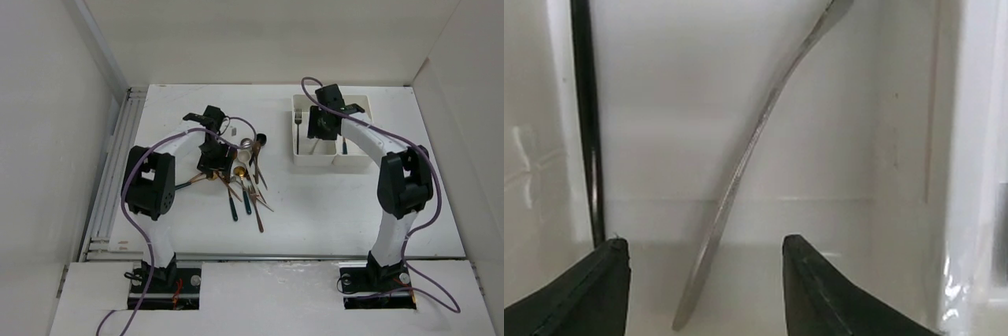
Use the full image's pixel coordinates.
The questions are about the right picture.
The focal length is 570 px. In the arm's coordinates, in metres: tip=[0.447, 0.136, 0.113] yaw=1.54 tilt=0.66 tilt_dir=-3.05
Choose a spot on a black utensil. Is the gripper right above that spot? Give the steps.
Black utensil: at (583, 44)
Spot straight below the gripper: (730, 183)
Offset right in the picture ≈ -0.055 m
Offset up in the picture ≈ 0.054 m
Picture right, in the arm's axes = (cos(yaw), sin(yaw)) = (cos(1.54), sin(1.54)) = (0.031, 1.000)
Picture up, in the arm's axes = (-sin(yaw), cos(yaw)) = (-1.000, 0.031)
Move = offset right × picture right + offset up × picture up = -0.055 × (0.031, 1.000) + 0.054 × (-1.000, 0.031) = (-0.056, -0.053) m
New position = tip + move = (0.447, 0.136) + (-0.056, -0.053) = (0.391, 0.083) m
Distance to move = √((-0.056)² + (-0.053)²) = 0.077 m
Lined up (within 0.02 m)? 0.077 ≥ 0.02, so no
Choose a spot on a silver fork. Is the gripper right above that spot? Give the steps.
Silver fork: at (773, 102)
Spot straight below the gripper: (730, 183)
Offset right in the picture ≈ 0.016 m
Offset up in the picture ≈ 0.033 m
Picture right, in the arm's axes = (cos(yaw), sin(yaw)) = (cos(1.54), sin(1.54)) = (0.031, 1.000)
Picture up, in the arm's axes = (-sin(yaw), cos(yaw)) = (-1.000, 0.031)
Move = offset right × picture right + offset up × picture up = 0.016 × (0.031, 1.000) + 0.033 × (-1.000, 0.031) = (-0.033, 0.017) m
New position = tip + move = (0.447, 0.136) + (-0.033, 0.017) = (0.414, 0.153) m
Distance to move = √((-0.033)² + 0.017²) = 0.037 m
Lined up (within 0.02 m)? 0.037 ≥ 0.02, so no
